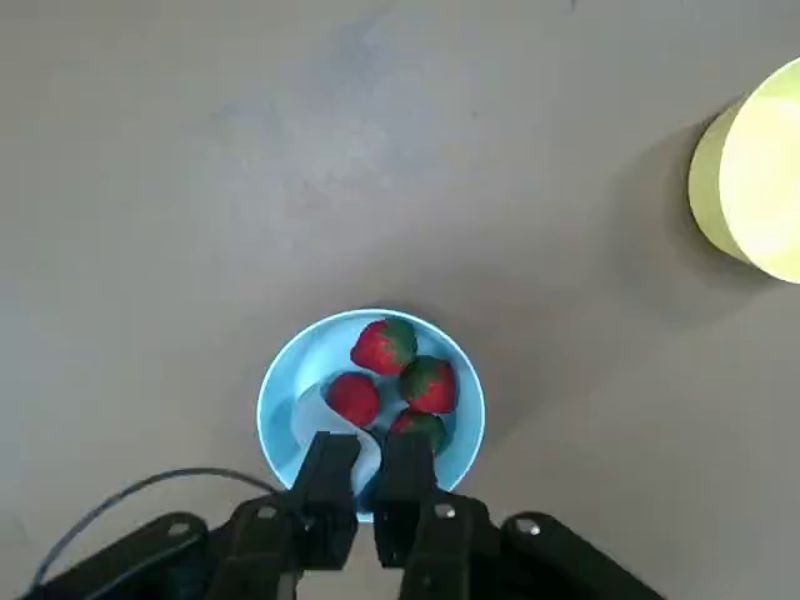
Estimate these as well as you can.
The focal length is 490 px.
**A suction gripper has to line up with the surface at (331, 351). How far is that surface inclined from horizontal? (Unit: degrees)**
around 15°

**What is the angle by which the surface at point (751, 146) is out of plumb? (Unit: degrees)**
around 88°

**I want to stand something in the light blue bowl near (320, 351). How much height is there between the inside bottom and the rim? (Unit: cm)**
around 4 centimetres

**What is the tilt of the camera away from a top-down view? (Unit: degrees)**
around 9°

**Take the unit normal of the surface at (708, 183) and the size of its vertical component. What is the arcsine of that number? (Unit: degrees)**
around 15°

